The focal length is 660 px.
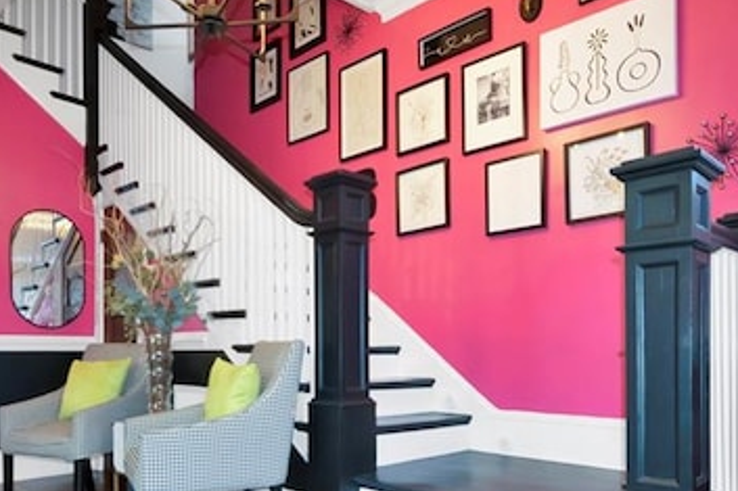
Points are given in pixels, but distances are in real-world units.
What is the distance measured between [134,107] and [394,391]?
2844 mm

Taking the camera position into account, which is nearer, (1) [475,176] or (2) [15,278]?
(1) [475,176]

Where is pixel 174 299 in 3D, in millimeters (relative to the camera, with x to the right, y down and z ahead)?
(-1053, 299, 3513)

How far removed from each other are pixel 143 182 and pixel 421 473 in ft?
9.54

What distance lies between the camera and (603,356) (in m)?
3.07

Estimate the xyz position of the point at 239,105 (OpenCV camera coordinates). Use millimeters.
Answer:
(-1068, -1129, 5480)

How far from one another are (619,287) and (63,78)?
14.3 ft

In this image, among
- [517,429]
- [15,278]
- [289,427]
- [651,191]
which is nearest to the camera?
[651,191]

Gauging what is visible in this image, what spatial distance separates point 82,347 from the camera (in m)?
4.97

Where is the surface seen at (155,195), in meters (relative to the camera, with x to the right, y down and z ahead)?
(-1.45, -0.33, 4.45)

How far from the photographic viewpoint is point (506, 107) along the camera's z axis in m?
3.59

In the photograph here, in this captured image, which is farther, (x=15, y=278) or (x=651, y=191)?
(x=15, y=278)

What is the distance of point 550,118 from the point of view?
3.41 metres

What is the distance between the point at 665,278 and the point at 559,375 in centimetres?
144

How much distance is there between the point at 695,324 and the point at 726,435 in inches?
24.5

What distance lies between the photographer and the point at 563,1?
3.44m

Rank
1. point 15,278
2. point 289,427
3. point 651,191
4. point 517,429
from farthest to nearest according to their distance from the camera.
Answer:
point 15,278 > point 517,429 > point 289,427 > point 651,191

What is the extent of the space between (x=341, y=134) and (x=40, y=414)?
8.51ft

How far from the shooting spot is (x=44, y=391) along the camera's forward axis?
4710 millimetres

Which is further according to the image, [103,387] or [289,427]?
[103,387]

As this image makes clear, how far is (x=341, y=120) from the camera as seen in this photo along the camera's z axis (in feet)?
14.9

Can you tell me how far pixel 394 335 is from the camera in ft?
12.9

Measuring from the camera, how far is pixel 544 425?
3209mm
